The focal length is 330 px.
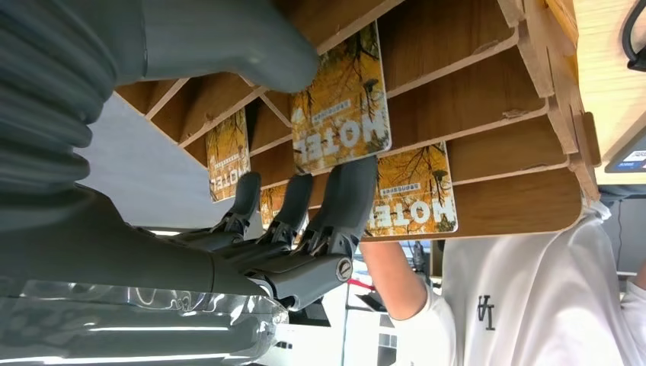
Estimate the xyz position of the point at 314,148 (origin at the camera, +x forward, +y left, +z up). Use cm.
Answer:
(13.0, 0.3, 1.6)

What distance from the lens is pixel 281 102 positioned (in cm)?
14.6

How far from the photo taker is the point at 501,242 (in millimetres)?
674

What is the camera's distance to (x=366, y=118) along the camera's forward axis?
0.372 feet

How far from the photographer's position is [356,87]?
0.116 meters

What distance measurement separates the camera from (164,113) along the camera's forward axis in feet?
0.648

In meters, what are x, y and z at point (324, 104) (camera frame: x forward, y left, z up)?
(0.127, -0.001, 0.032)

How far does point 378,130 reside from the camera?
0.362ft

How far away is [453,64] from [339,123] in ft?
0.141

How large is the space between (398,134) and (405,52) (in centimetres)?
3.3

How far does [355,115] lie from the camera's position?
0.383ft

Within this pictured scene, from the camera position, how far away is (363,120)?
0.114m

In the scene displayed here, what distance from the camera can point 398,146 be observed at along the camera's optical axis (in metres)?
0.132

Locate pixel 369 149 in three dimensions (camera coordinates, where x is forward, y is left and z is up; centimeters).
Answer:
(11.3, -1.6, 1.3)
